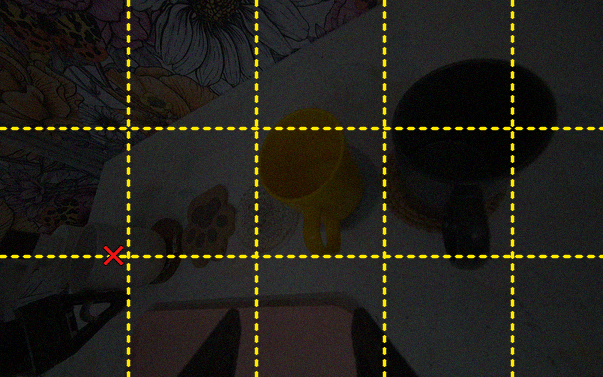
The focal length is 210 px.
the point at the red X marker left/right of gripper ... left
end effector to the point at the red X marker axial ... 16.6 cm
